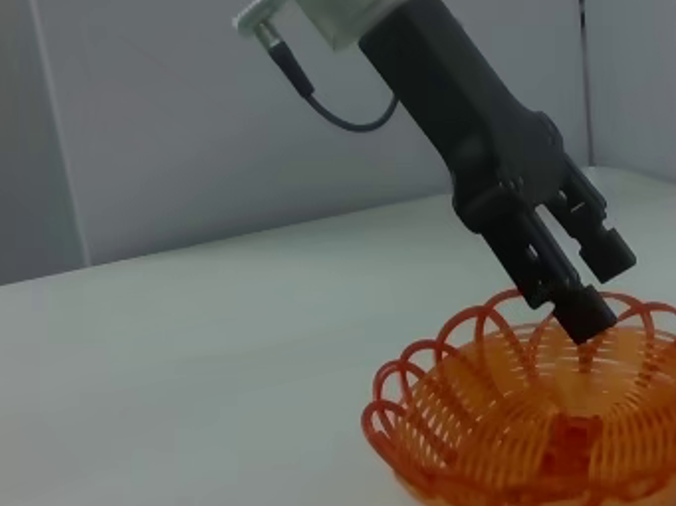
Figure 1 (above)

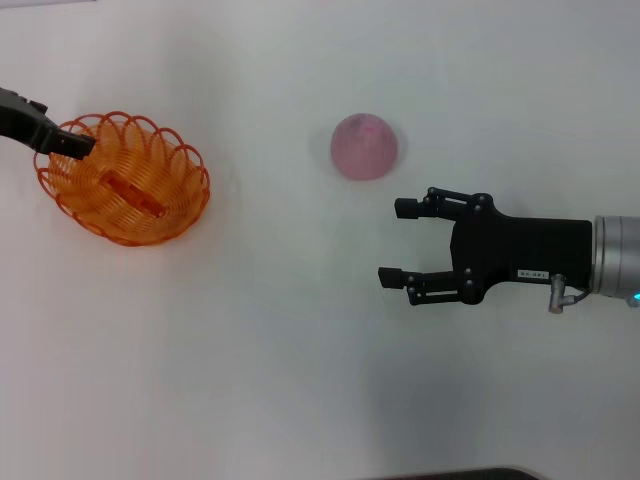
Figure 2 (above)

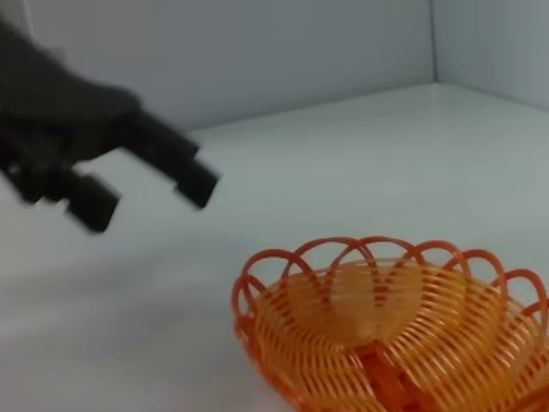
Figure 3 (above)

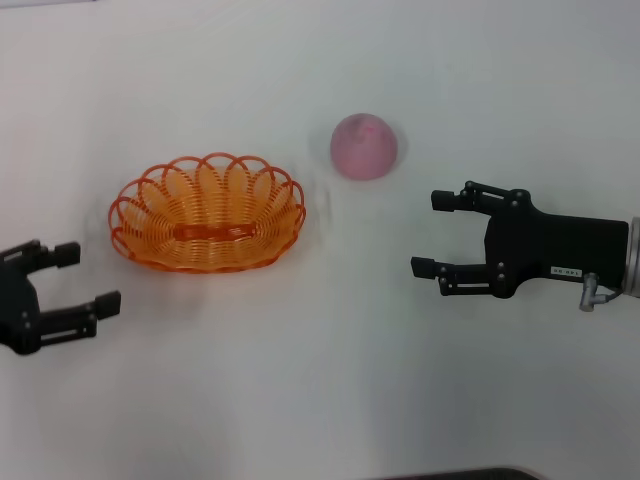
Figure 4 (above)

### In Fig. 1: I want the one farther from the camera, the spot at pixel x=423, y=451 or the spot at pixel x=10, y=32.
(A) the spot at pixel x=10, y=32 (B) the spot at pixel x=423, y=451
(A) the spot at pixel x=10, y=32

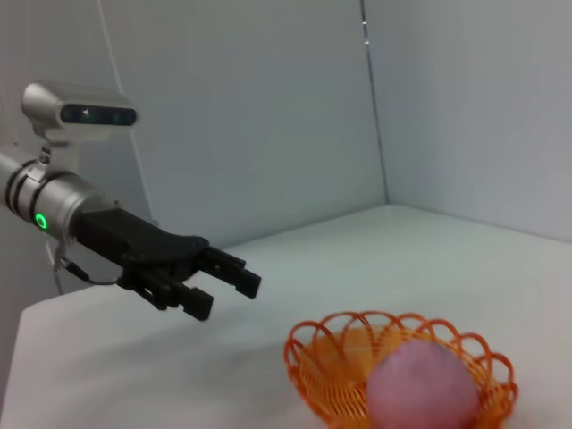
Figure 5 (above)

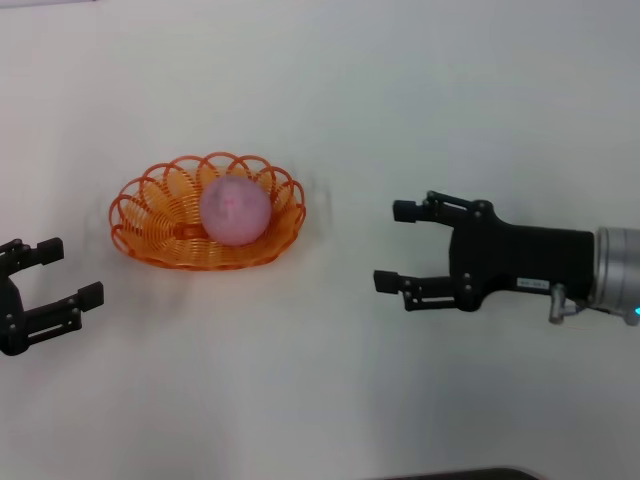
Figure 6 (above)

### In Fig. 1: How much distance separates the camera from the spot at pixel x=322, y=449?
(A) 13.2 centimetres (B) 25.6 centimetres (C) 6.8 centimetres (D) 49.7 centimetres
(D) 49.7 centimetres

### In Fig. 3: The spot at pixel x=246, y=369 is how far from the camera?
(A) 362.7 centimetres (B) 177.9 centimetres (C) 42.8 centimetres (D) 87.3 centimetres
(C) 42.8 centimetres

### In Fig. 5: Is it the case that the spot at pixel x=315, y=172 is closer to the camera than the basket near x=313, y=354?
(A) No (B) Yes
(A) No

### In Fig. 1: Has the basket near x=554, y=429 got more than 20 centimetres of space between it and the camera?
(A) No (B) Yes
(B) Yes

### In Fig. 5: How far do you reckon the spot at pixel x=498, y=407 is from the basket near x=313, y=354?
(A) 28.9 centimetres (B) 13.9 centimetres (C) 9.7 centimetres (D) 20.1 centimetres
(B) 13.9 centimetres

